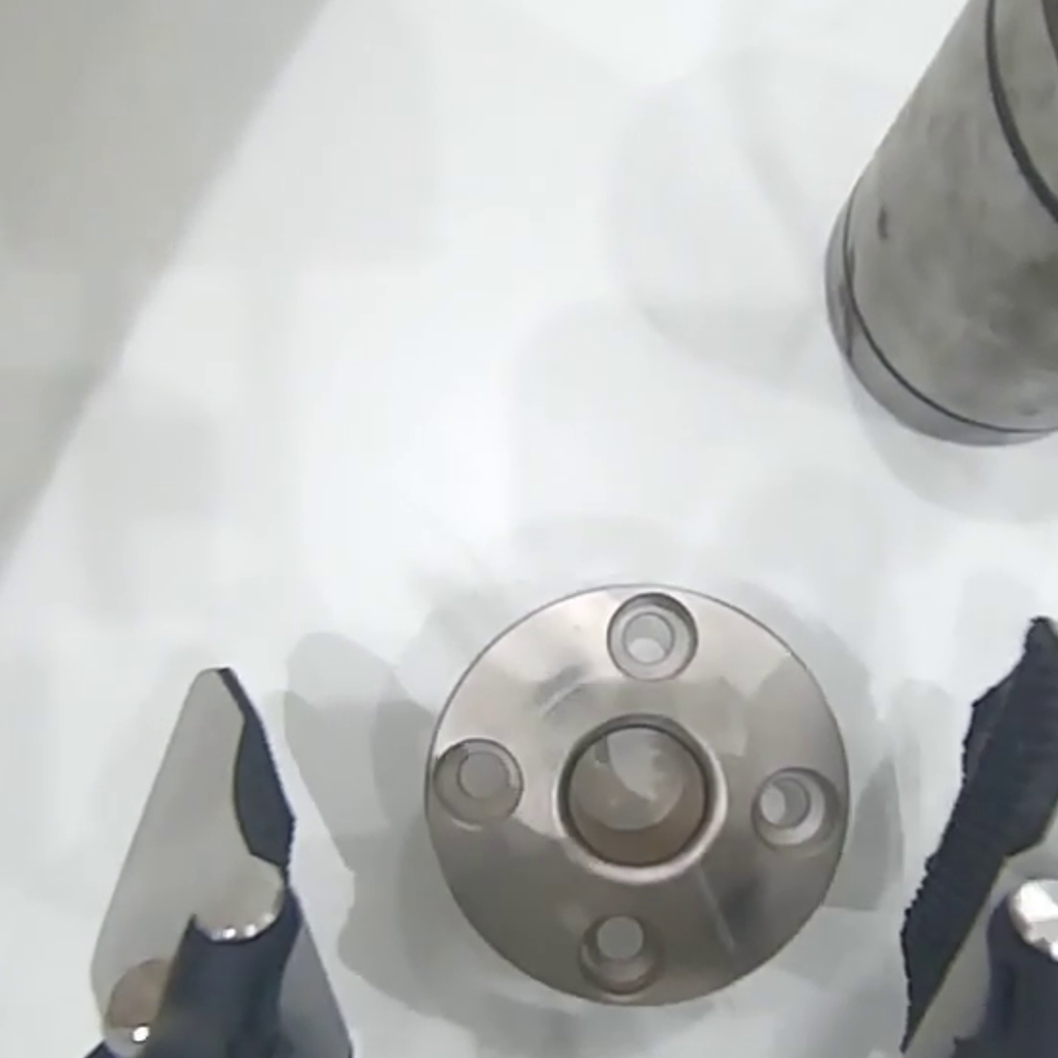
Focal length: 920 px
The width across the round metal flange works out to 0.052 meters.
